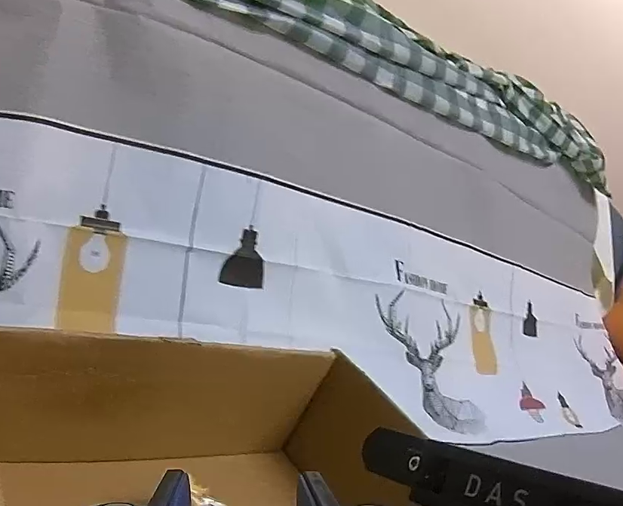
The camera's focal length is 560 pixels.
* **which farther point (53, 245) or the open cardboard box seen at (149, 348):** Point (53, 245).
* **which nearer point (559, 64) or point (113, 264):** Point (113, 264).
* **farther target (point (573, 501), point (481, 220)):** Point (481, 220).
* **further back: point (3, 357) or point (505, 200):** Point (505, 200).
* **measured distance point (53, 245) to point (559, 64):** 1.187 meters.
* **estimated 3D distance, point (573, 501) to the open cardboard box seen at (149, 348):** 0.267 meters.
